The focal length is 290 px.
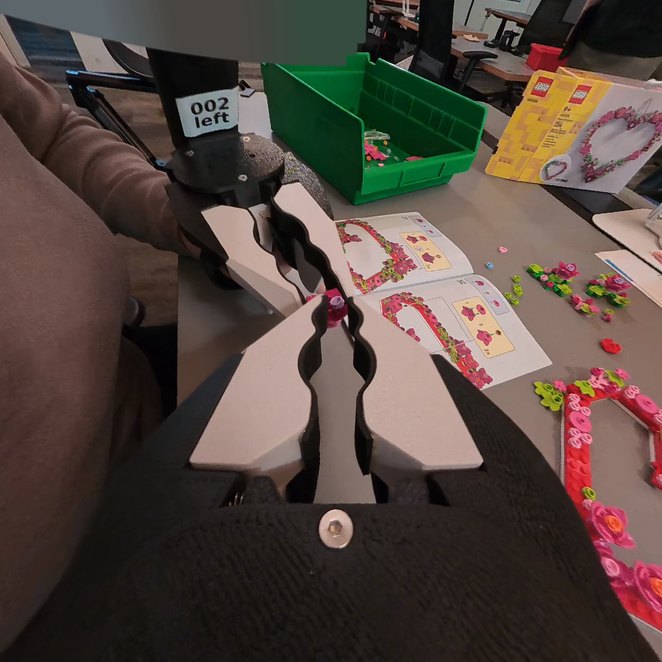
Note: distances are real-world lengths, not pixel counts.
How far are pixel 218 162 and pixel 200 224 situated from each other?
2.09 inches

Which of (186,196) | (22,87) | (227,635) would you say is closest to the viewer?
(227,635)

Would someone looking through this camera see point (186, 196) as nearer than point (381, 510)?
No

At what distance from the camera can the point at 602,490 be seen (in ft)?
0.661

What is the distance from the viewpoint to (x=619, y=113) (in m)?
0.404

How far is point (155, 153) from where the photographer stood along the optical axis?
198.6cm

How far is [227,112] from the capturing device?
19.2 cm

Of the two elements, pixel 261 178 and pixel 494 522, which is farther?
pixel 261 178

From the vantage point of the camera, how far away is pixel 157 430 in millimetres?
73

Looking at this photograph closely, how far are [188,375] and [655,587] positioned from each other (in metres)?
0.299

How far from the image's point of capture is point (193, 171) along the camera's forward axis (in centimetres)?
18.5

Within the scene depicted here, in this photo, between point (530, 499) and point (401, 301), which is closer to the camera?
point (530, 499)

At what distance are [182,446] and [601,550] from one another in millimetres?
221

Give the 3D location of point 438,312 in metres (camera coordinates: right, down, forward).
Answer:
(0.104, -0.018, 0.277)

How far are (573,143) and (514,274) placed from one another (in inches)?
11.63

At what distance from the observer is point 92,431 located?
162mm

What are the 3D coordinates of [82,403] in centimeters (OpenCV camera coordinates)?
(-12.9, 3.7, 15.9)

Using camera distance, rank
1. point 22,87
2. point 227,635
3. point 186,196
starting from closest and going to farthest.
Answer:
point 227,635 → point 186,196 → point 22,87

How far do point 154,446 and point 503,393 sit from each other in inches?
9.94

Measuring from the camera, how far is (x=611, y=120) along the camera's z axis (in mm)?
410

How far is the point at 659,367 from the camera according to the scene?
27.2 centimetres

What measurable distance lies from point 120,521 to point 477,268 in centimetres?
36.6

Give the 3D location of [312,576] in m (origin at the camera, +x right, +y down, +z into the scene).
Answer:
(-0.003, 0.037, 0.046)
